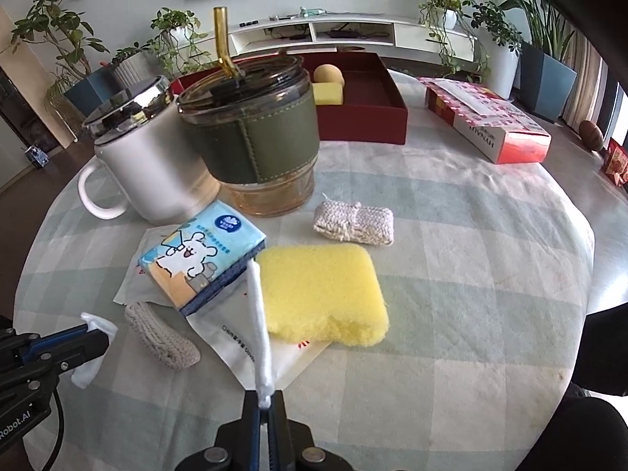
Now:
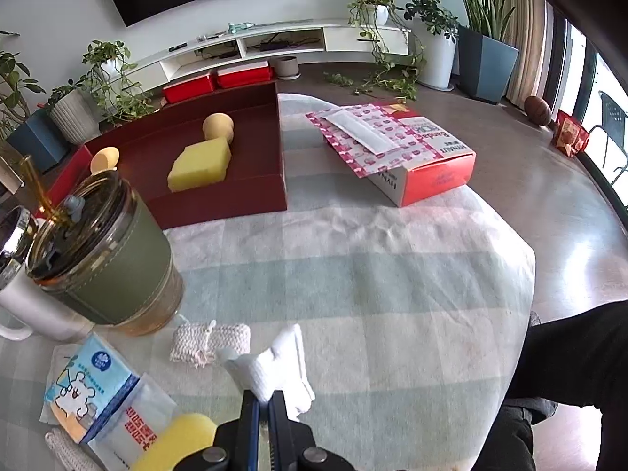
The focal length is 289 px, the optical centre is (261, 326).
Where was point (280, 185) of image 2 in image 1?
[404, 120]
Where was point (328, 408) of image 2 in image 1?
[463, 296]
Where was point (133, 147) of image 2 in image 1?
hidden
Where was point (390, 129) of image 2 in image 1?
[486, 102]
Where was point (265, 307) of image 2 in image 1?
[398, 207]
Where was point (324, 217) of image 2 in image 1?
[437, 156]
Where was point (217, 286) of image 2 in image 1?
[349, 185]
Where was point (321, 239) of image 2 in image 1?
[437, 170]
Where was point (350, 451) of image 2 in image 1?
[485, 337]
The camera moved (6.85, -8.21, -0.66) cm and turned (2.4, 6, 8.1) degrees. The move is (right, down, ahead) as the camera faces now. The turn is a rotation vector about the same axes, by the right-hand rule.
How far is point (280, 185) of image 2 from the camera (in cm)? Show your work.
Match in image 1: (404, 120)
Lens distortion: too large to triangulate
Depth ~ 21.8 cm
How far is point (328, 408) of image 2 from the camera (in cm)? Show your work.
Match in image 1: (463, 296)
Lens distortion: too large to triangulate
Depth ~ 17.4 cm
